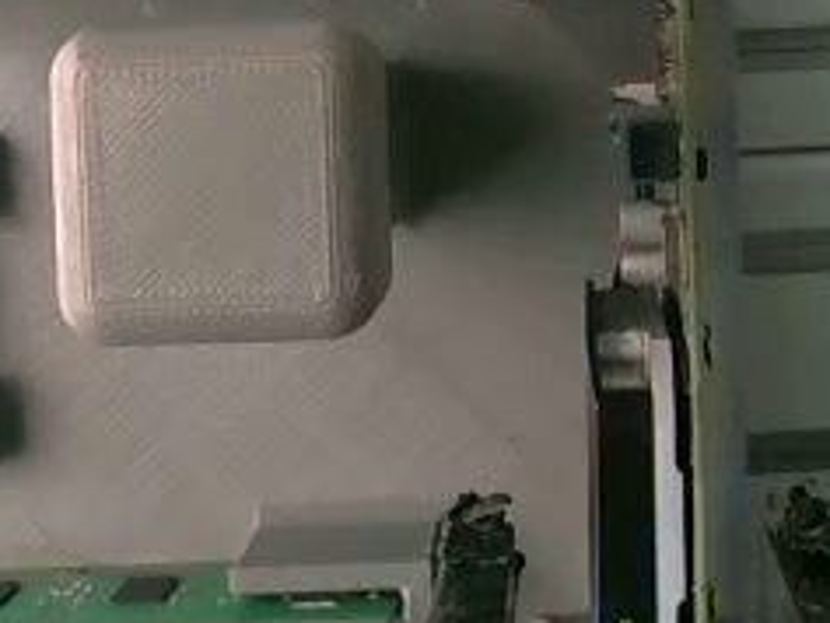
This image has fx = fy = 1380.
Does a 1.3cm opening suffice to grasp the grey block at column 218, row 148 across its width? Yes or no?
=> no
